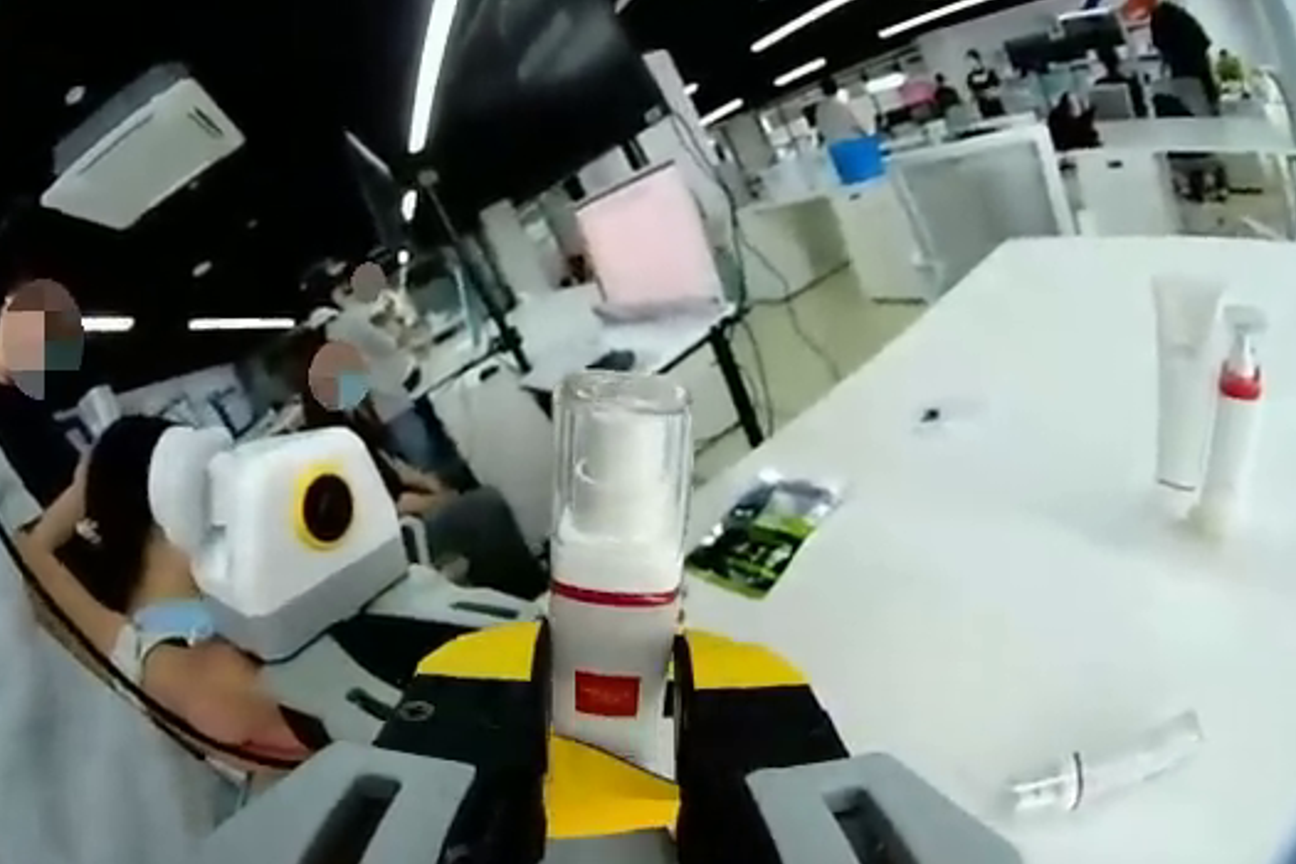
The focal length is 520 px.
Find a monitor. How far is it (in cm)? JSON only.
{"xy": [551, 87], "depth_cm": 68.4}
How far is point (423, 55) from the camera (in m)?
2.539
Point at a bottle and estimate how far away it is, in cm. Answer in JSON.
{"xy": [620, 487], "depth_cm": 9.7}
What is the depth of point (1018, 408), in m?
0.433
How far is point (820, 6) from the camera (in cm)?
388.7
